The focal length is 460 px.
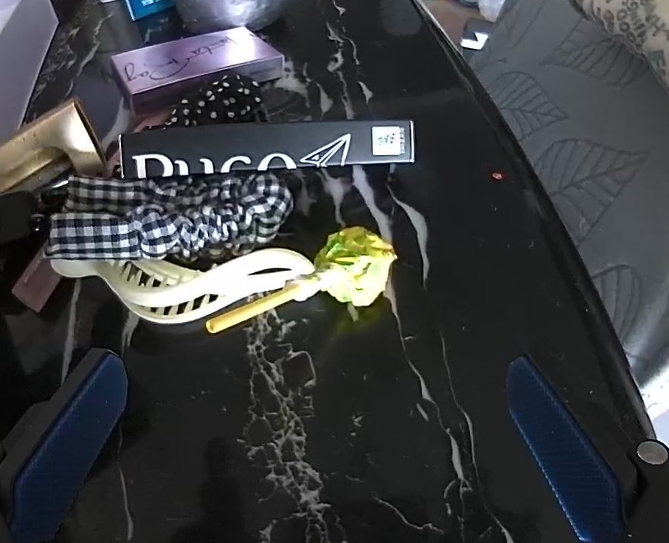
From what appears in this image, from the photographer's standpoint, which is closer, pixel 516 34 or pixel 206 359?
pixel 206 359

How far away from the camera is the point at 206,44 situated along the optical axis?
0.787 ft

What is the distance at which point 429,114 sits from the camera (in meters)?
0.226

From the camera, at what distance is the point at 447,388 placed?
15.3cm

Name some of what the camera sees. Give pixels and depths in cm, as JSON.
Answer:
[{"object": "black Duco box", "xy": [267, 154], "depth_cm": 17.4}, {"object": "gold box", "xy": [26, 154], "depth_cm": 17.2}, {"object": "checked scrunchie", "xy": [177, 215], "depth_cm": 16.1}, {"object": "green lollipop", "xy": [352, 262], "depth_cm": 15.2}]

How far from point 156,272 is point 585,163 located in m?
0.325

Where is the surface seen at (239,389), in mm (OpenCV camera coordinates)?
(-33, 42, 157)

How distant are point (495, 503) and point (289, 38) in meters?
0.283

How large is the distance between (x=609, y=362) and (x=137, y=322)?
0.606 feet

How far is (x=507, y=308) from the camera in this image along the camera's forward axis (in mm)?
168

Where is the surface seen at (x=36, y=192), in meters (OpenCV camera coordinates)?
(-0.122, -0.029, 0.159)

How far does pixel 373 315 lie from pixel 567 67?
0.315 meters

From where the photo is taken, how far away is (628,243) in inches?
11.33

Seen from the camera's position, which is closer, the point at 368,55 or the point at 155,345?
the point at 155,345

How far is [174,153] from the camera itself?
6.56 inches

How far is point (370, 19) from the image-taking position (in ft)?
0.932

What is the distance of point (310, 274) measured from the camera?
0.161m

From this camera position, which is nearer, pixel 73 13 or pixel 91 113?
pixel 91 113
